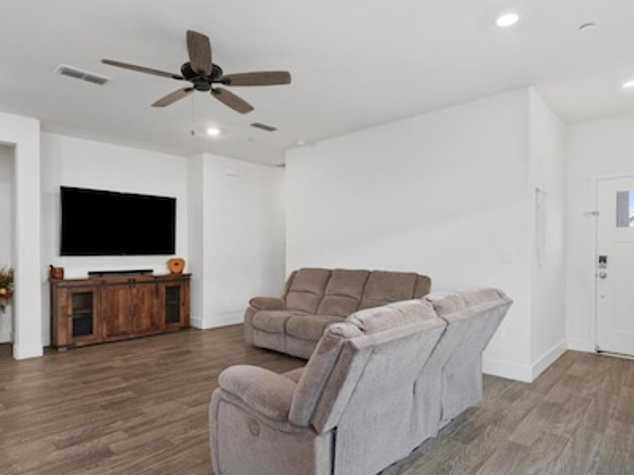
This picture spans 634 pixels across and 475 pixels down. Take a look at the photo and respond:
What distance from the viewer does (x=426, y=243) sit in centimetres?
445

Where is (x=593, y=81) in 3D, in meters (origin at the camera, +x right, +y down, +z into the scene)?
(2.51, -1.40, 3.66)

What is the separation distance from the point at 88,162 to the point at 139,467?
4.64 meters

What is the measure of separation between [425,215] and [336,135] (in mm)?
1742

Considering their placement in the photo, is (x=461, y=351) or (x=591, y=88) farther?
(x=591, y=88)

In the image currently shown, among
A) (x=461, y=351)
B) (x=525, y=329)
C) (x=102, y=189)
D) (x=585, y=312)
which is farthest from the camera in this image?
(x=102, y=189)

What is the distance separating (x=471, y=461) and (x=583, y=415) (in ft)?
4.07

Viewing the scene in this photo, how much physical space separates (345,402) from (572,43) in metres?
3.05

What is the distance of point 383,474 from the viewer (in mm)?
2191

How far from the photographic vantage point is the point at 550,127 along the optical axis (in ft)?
14.3

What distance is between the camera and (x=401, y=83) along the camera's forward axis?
373 cm

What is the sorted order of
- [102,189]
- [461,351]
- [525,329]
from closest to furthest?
[461,351]
[525,329]
[102,189]

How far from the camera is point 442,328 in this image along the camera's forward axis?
2.07 metres

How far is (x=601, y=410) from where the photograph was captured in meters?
3.00

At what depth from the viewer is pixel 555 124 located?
4.52 meters

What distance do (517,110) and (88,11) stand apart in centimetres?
355

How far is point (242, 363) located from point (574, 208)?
4275 millimetres

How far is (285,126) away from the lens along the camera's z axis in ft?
16.4

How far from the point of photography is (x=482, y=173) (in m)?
4.03

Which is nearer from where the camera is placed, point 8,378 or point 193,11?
point 193,11

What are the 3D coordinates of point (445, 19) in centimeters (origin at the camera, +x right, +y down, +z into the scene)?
(85, -143, 270)

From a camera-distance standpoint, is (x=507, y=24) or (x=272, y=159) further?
(x=272, y=159)

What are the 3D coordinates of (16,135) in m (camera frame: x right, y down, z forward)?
(-3.35, -1.13, 4.57)
